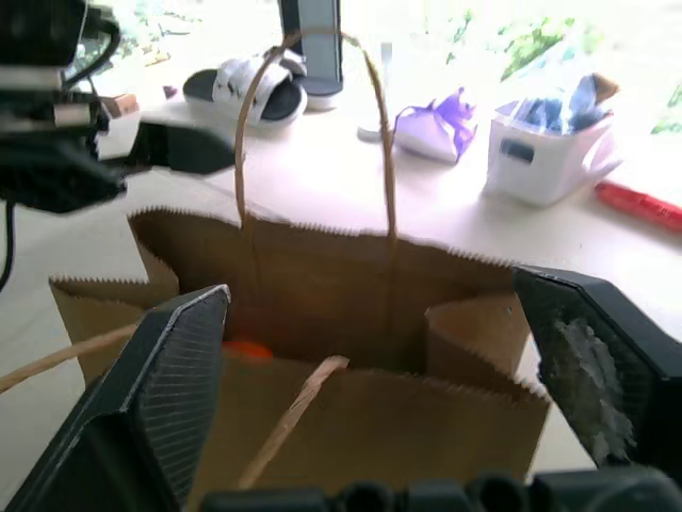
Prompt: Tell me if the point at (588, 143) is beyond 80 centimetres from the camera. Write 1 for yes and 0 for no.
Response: 0

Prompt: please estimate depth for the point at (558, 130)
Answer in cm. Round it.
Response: 41 centimetres

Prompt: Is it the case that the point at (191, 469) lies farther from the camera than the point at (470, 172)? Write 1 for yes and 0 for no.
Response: 0

